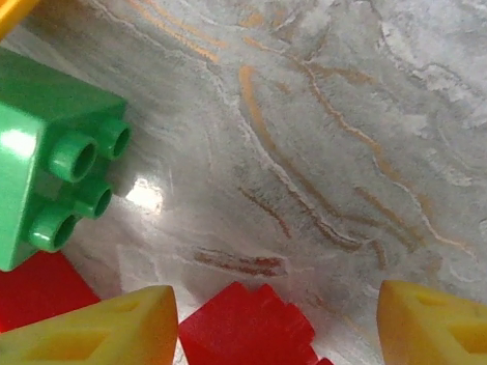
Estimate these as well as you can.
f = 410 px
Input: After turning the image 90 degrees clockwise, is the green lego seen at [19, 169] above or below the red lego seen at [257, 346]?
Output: Above
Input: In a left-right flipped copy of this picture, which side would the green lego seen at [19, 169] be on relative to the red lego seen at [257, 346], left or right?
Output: Right
